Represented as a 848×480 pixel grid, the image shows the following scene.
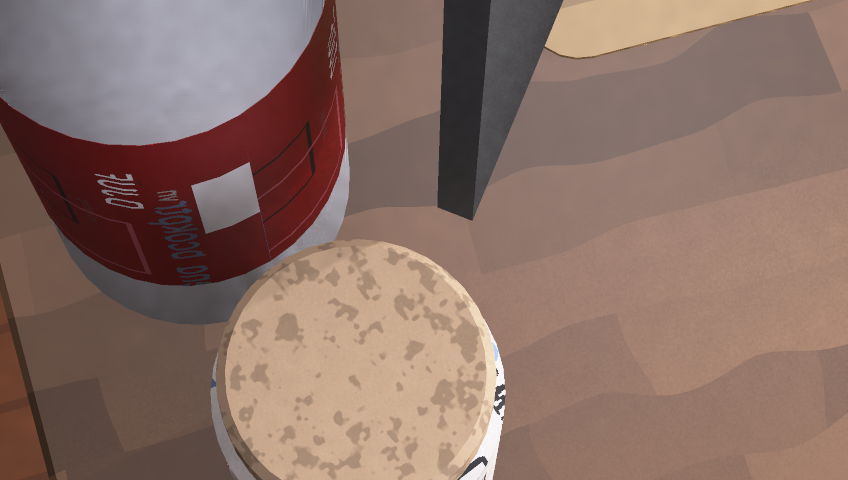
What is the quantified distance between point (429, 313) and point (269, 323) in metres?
0.032

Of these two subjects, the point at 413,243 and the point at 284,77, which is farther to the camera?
the point at 413,243

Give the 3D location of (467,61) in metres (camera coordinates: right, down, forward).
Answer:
(0.008, -0.031, 0.431)

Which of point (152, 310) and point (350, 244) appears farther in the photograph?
point (152, 310)

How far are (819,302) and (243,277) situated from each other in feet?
0.480

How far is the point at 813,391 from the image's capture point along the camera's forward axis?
0.617 meters

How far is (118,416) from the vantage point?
0.615 m

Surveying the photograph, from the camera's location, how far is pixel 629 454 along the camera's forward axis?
2.010 feet

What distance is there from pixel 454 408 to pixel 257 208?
7.5 centimetres

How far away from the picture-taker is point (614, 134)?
63.4cm

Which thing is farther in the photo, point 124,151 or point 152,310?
point 152,310

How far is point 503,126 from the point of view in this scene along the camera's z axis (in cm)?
51.2

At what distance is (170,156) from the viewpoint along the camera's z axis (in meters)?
0.485

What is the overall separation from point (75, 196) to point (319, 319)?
0.064 m

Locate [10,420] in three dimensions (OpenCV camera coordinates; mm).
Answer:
(-224, 98, 1347)

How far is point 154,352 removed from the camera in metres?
0.619

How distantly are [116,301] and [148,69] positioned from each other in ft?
0.624

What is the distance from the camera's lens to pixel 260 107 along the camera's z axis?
482 mm

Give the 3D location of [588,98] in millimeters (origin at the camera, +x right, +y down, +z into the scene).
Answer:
(42, -36, 637)

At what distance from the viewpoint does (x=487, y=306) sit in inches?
24.51

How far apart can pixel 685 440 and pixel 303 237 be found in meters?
0.108
